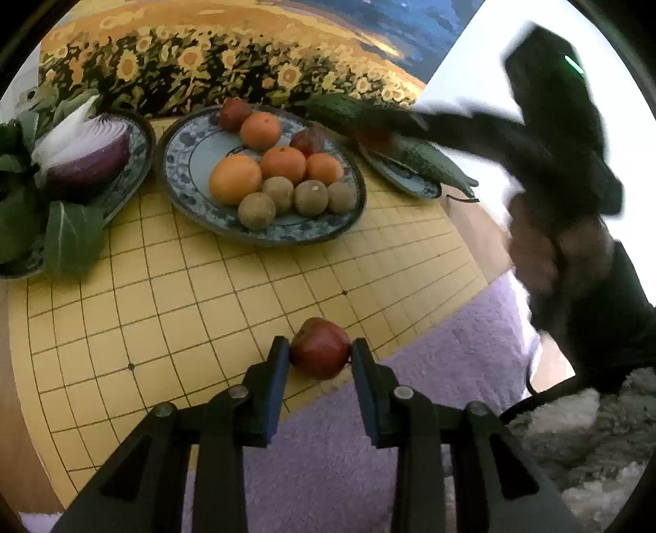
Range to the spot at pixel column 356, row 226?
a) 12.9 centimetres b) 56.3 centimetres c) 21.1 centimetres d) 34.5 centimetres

c

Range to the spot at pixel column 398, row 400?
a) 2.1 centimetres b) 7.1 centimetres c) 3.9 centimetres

b

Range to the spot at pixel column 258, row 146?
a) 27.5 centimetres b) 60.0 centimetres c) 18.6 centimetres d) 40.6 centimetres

c

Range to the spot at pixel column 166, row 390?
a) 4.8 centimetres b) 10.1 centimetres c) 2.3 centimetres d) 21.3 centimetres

b

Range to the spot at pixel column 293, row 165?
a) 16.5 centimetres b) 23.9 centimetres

a

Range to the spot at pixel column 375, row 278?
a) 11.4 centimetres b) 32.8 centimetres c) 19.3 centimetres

c

